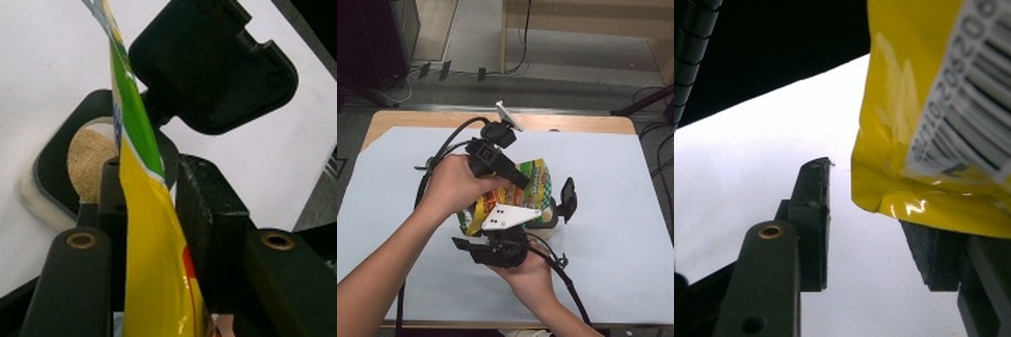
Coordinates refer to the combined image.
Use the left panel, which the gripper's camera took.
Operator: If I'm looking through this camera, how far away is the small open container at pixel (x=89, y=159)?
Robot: 19.9 centimeters.
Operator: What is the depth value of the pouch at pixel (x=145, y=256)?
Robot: 8.0 centimeters.
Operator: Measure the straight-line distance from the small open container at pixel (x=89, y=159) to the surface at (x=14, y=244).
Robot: 9.7 centimeters.
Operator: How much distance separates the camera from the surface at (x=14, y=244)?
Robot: 24.2 centimeters.
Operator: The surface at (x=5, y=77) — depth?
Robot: 25.9 centimeters.
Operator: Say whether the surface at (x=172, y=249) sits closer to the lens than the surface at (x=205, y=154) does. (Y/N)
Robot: Y.
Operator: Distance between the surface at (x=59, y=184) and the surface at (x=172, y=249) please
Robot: 12.1 centimeters.
